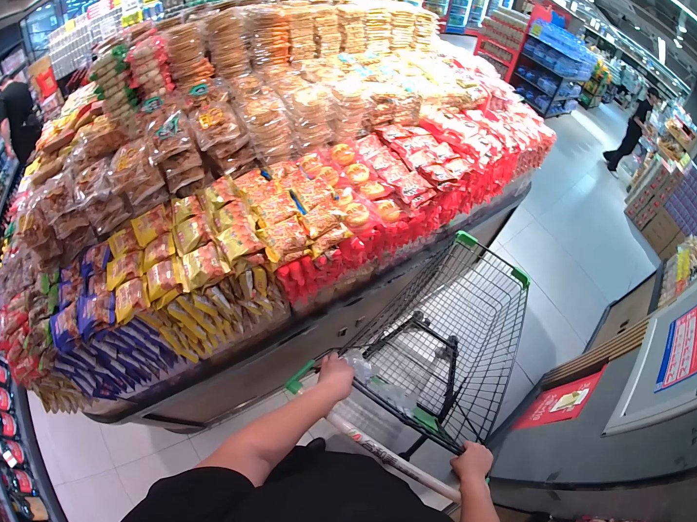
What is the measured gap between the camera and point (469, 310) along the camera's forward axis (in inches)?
48.49

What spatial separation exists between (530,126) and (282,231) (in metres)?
1.148

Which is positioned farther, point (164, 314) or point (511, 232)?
point (511, 232)

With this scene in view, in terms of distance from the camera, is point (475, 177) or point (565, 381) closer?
point (475, 177)

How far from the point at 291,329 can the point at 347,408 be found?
757 mm

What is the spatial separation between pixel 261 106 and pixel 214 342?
0.563 meters

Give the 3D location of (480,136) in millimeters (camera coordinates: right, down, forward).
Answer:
(416, -388, 816)

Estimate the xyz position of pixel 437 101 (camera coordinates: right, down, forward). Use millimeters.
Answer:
(283, -507, 825)

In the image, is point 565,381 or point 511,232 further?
point 511,232

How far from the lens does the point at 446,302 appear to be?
4.158 ft

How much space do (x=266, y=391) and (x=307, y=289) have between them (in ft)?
2.898

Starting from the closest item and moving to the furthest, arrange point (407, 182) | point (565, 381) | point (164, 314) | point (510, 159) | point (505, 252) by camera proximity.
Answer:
point (164, 314)
point (407, 182)
point (510, 159)
point (565, 381)
point (505, 252)

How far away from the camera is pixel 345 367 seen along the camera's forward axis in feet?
2.096

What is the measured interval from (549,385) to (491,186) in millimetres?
1241

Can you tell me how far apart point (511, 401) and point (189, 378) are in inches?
61.67

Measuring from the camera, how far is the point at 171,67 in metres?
0.565

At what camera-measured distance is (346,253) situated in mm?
669

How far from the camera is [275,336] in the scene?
2.898ft

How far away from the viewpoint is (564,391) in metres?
1.097

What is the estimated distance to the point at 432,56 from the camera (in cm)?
89.4

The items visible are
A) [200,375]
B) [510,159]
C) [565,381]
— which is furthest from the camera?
[565,381]

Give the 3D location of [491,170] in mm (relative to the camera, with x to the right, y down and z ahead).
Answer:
(468, -294, 866)

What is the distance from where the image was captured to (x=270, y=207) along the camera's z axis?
58.2 centimetres
